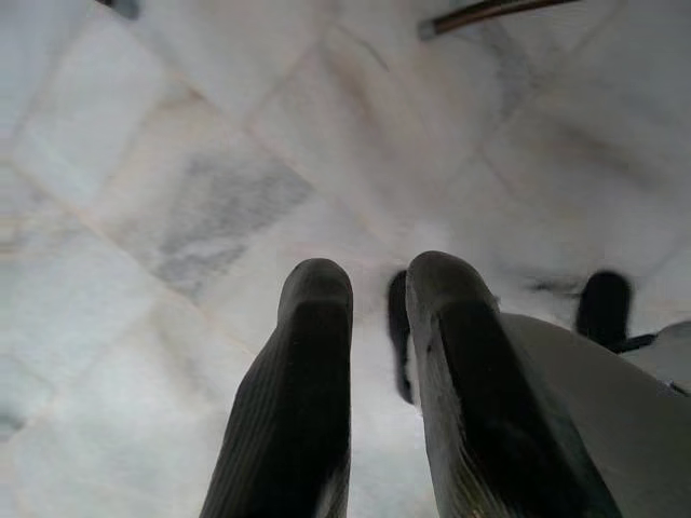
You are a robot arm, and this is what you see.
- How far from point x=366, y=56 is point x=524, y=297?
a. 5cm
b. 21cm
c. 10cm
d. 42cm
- d
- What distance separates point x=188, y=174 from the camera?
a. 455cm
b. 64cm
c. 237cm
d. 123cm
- b
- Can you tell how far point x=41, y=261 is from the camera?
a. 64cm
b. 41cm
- a
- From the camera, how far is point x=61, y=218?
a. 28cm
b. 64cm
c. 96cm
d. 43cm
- b
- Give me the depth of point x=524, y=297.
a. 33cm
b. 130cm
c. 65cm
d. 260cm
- c
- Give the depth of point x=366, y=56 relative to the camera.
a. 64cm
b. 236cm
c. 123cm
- a
